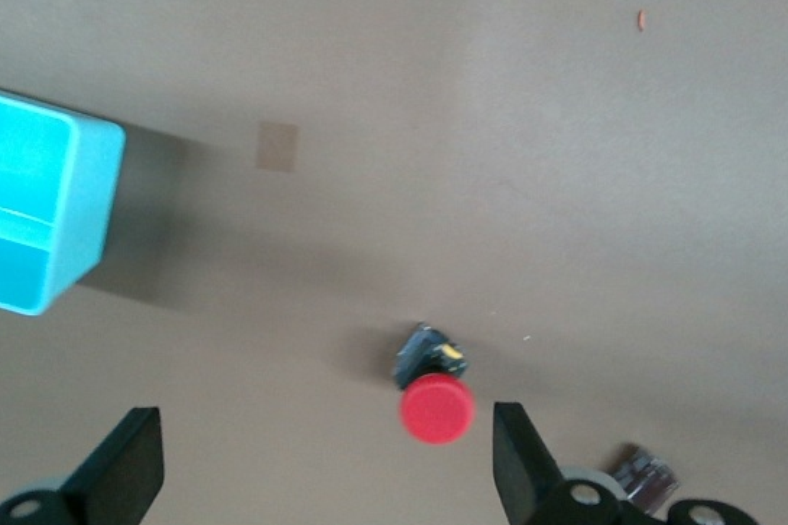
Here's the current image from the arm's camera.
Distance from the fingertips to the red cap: 14.3cm.
